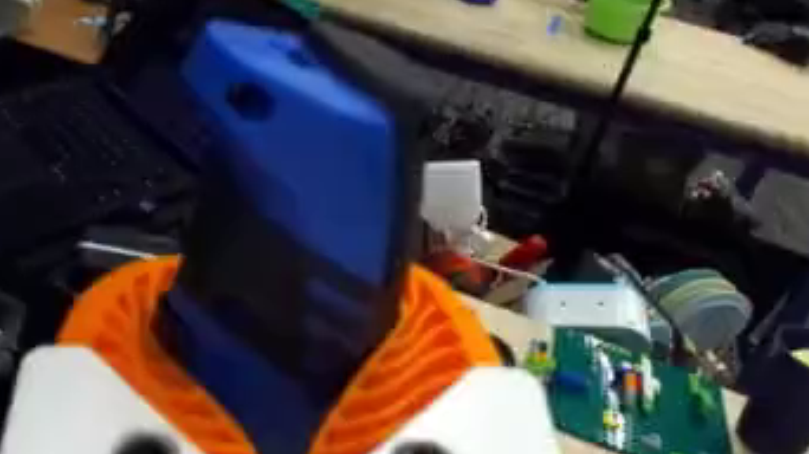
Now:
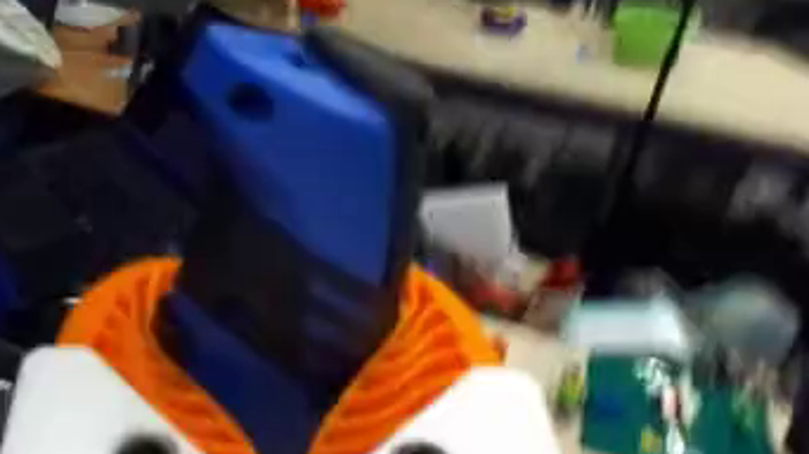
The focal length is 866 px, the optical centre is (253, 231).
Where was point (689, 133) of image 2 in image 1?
[652, 113]
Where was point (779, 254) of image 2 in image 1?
[732, 236]
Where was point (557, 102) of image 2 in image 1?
[527, 75]
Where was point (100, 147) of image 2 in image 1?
[75, 98]
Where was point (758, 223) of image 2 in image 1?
[712, 202]
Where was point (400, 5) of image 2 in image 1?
out of view
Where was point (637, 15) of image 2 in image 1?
out of view
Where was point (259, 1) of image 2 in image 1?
out of view
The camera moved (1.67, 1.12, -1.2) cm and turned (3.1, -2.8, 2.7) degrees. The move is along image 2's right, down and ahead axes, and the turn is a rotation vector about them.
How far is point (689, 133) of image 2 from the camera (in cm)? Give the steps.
In image 1: (652, 113)
Lens distortion: small
With the camera's turn undone = (652, 113) rotated by (-3.1, 2.8, -2.7) degrees = (697, 138)
Disparity in x = 697 - 689 = 8 px, too small to triangulate
Depth by eye ≈ 197.9 cm
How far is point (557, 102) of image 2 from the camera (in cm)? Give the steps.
In image 1: (527, 75)
Lens distortion: small
With the camera's turn undone = (527, 75) rotated by (-3.1, 2.8, -2.7) degrees = (565, 107)
Disparity in x = 565 - 557 = 8 px, too small to triangulate
Depth by eye ≈ 206.5 cm
